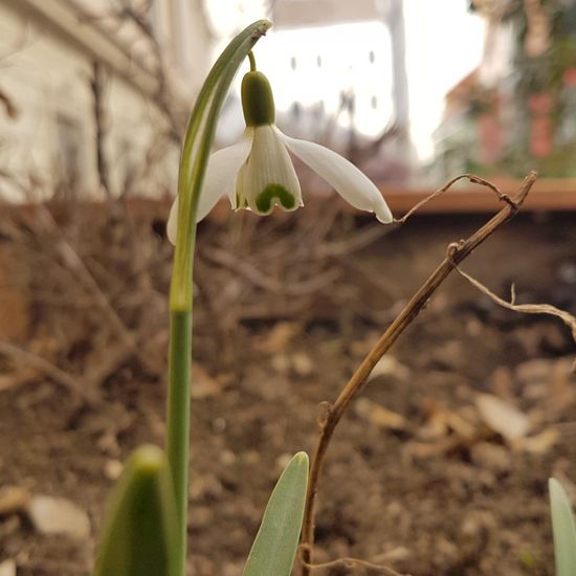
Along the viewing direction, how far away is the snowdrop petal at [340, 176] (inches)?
approximately 6.4 in
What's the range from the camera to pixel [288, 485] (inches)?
approximately 6.6 in
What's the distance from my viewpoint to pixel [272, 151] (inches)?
approximately 6.3 in
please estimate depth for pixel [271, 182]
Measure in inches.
approximately 6.3 in
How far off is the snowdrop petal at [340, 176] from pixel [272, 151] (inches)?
approximately 0.5 in
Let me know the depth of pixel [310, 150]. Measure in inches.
approximately 6.4 in
